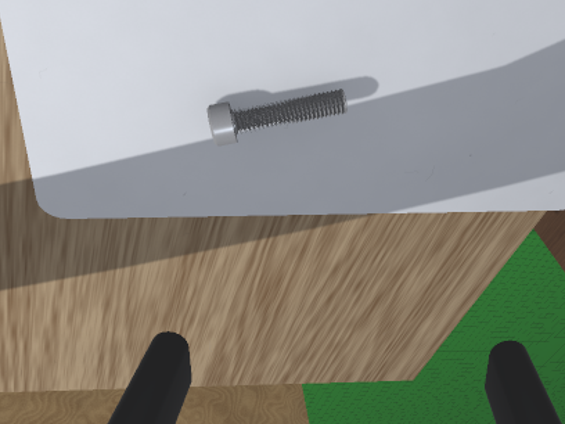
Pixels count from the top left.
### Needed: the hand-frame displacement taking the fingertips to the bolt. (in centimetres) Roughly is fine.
Shift 3 cm left, 5 cm up and 10 cm forward.

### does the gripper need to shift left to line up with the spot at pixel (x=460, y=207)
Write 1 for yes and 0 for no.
0

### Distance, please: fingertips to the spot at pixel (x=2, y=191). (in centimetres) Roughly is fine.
18 cm from the fingertips.

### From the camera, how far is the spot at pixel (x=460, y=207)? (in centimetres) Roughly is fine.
I'd estimate 32 cm.

